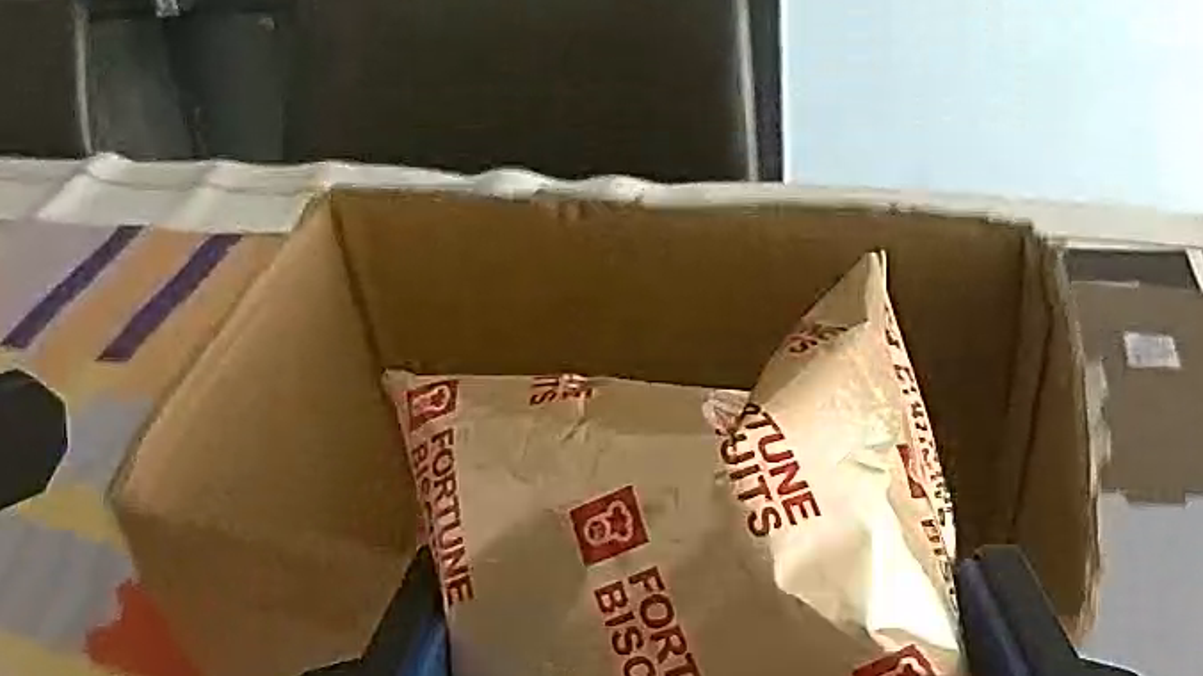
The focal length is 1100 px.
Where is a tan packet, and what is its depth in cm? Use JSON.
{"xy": [686, 587], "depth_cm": 9.6}
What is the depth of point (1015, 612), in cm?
9.7
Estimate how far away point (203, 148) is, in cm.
191.7
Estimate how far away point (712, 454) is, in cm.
10.0
